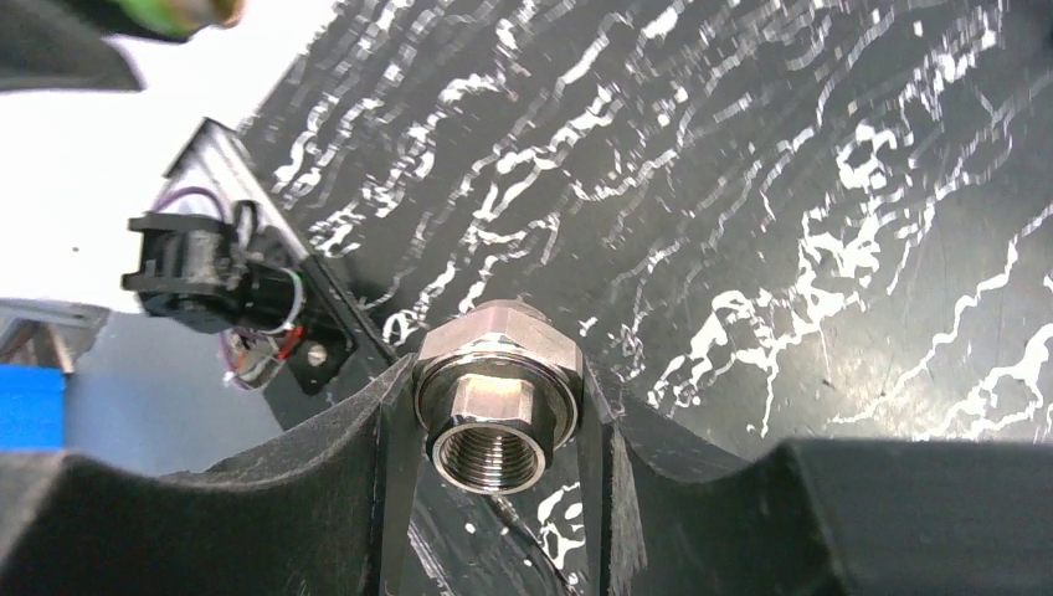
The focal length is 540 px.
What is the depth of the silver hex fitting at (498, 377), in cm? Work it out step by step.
Physical span ~ 4.5 cm
Edge pixels: (498, 301), (498, 493)
Span in the image = 493 - 301 = 192 px
Depth = focal length * physical span / span in the image = 540 * 4.5 / 192 = 12.7 cm
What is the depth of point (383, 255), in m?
0.49
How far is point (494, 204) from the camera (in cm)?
45.0
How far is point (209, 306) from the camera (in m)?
0.42
